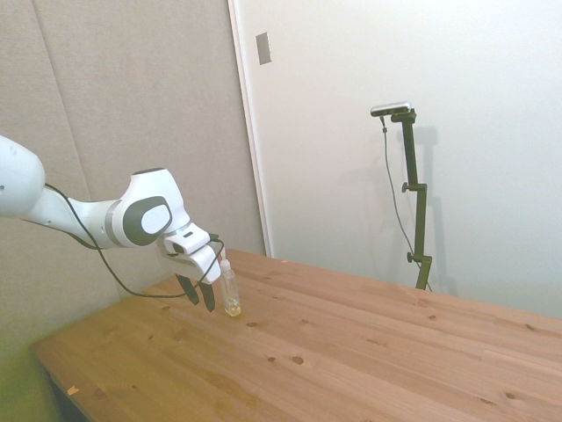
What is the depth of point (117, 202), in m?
0.648
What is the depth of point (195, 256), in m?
0.709
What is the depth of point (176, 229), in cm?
72.4
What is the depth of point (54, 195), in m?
0.610
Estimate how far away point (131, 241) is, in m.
0.628
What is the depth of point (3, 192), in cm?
44.5
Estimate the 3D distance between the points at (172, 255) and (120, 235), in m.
0.151
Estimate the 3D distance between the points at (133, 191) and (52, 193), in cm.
13.0
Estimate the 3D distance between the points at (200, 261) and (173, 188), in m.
0.159
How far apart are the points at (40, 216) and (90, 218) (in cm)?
8.4
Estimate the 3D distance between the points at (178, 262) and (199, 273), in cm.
7.4
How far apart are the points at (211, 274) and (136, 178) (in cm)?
24.1
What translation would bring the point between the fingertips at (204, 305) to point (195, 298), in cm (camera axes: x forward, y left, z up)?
2.0, 2.6, 1.2
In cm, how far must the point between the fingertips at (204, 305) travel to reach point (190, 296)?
4.2
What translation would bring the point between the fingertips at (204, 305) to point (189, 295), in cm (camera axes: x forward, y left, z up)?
0.7, 3.8, 2.2
